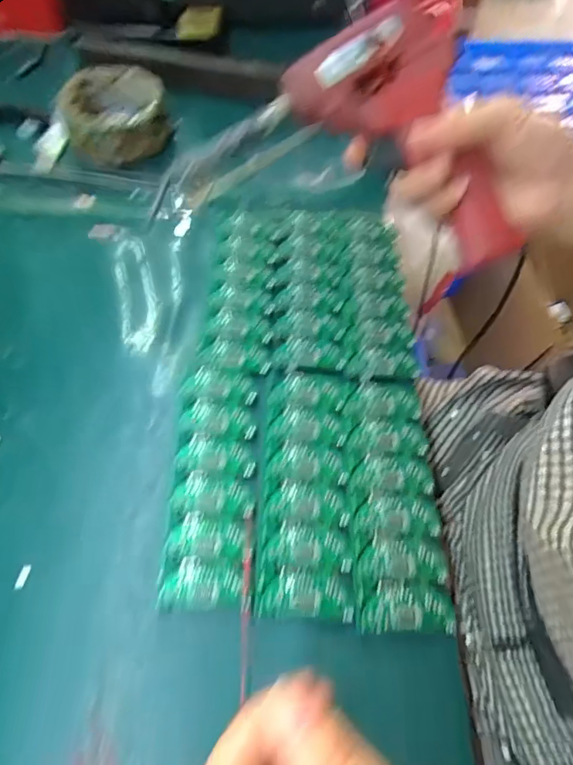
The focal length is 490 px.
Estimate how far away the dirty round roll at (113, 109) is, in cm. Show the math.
Endpoints: (54, 112), (168, 112)
Actual span ≈ 10.0 cm
Span in the image = 168 − 54 = 114 px
Depth = focal length × actual span ÷ span in the image = 490 × 10.0 ÷ 114 = 43.0 cm
